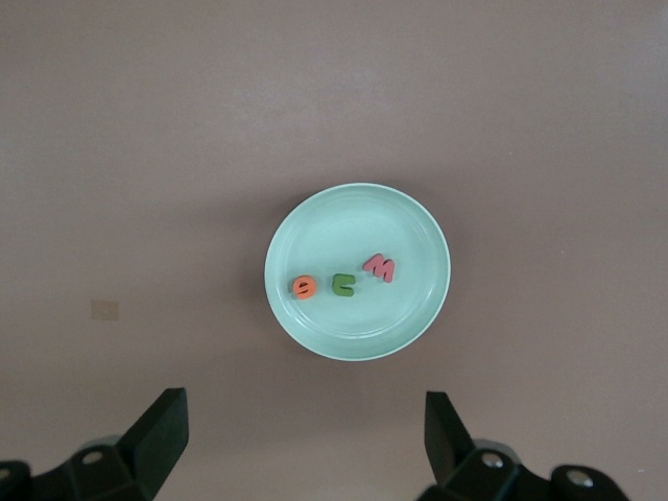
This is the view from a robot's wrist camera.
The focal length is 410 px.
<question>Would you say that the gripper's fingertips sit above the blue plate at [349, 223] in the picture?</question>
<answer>no</answer>
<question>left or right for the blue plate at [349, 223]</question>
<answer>right</answer>
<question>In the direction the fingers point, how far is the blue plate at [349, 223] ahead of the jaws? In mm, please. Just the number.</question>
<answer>285</answer>
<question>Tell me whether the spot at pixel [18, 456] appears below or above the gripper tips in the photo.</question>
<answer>below</answer>
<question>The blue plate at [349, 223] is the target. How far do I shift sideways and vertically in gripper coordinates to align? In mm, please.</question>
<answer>right 27 / up 58</answer>
